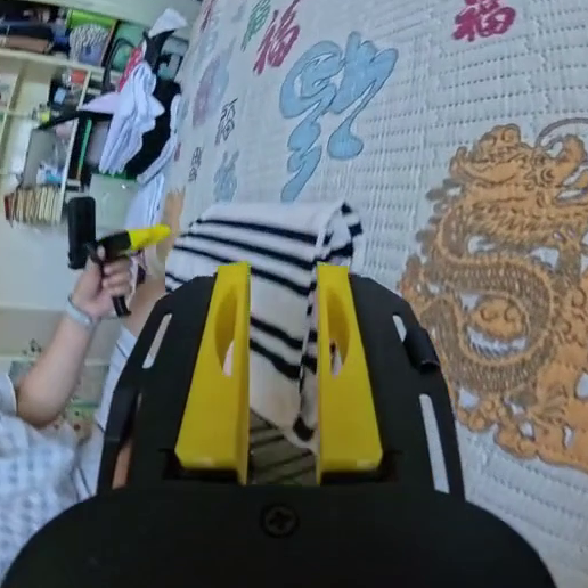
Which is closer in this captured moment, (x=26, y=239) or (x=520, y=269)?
(x=520, y=269)

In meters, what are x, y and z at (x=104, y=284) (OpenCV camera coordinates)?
(-0.311, -0.013, 0.468)

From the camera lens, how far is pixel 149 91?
64.6 centimetres

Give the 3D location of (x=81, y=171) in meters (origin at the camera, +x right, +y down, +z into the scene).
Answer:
(-1.613, -0.910, 1.984)

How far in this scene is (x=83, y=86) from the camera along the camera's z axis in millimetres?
1730

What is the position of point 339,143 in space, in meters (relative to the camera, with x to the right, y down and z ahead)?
(0.037, -0.121, 0.238)

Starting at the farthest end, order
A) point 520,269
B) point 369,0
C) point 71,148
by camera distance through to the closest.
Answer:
point 71,148 > point 369,0 > point 520,269

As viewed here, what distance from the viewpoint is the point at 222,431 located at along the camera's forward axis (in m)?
0.07

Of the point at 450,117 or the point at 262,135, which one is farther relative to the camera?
the point at 262,135

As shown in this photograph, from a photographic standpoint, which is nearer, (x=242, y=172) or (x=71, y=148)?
(x=242, y=172)

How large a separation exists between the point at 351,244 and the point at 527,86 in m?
0.15

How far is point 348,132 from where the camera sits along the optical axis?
23.0 centimetres

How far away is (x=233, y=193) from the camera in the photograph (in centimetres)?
38.9

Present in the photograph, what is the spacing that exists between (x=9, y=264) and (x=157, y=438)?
317.5 cm

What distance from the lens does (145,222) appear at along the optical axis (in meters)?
0.76

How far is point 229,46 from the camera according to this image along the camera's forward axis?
0.47 metres

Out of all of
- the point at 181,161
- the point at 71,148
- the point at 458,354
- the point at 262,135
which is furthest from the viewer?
the point at 71,148

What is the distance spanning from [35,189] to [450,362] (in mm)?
2677

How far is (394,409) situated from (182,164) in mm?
659

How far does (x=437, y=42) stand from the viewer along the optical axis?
6.37 inches

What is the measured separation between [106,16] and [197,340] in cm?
287.6

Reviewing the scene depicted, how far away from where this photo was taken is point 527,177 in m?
0.12

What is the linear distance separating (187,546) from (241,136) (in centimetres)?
42.7
